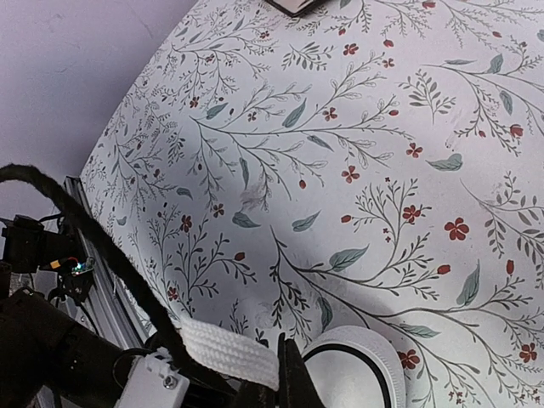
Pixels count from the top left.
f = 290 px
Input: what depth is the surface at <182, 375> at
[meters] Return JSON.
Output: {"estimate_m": 0.118}
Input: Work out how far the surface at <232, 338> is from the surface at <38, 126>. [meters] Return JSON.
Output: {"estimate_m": 0.637}
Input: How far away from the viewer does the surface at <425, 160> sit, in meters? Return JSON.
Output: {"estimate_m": 0.197}
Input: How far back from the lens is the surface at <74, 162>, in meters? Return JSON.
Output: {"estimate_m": 0.553}
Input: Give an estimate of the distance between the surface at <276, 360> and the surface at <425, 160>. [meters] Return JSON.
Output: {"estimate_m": 0.183}
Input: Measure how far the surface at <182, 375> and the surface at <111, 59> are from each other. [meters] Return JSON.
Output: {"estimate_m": 0.604}
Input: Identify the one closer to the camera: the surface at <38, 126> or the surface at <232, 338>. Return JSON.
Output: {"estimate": "surface at <232, 338>"}
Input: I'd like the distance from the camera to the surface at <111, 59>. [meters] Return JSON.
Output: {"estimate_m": 0.488}
